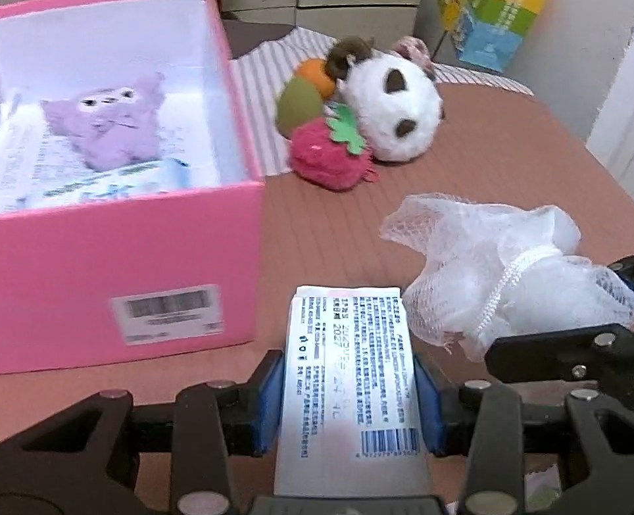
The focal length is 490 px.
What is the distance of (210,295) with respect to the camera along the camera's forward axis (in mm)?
219

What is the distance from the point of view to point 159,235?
0.184 m

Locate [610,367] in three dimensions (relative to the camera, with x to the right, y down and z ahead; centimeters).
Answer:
(9.4, 3.6, 13.5)

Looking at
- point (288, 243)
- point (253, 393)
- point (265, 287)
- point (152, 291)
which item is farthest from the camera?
point (288, 243)

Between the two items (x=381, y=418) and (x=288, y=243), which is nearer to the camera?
(x=381, y=418)

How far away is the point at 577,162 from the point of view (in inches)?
17.67

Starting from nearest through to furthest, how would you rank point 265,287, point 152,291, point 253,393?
1. point 253,393
2. point 152,291
3. point 265,287

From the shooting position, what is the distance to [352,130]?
355 millimetres

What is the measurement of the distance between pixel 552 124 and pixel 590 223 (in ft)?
0.589

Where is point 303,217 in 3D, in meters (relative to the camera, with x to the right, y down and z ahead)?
(-0.009, -0.028, 0.337)

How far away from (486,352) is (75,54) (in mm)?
402

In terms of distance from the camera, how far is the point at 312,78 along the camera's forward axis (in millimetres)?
395

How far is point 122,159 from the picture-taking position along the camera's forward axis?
0.328 meters

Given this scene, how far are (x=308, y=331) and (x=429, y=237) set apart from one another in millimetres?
80

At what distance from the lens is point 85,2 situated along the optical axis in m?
0.342

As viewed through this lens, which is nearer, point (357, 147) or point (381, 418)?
point (381, 418)

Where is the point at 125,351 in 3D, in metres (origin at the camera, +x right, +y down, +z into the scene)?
(-0.098, 0.048, 0.236)

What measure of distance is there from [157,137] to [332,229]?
0.487 ft

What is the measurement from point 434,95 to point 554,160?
6.42 inches

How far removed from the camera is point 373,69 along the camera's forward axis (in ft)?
1.177

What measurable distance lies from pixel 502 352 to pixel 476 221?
0.054 m

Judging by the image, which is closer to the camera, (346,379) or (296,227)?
(346,379)

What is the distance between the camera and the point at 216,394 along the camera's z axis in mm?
108
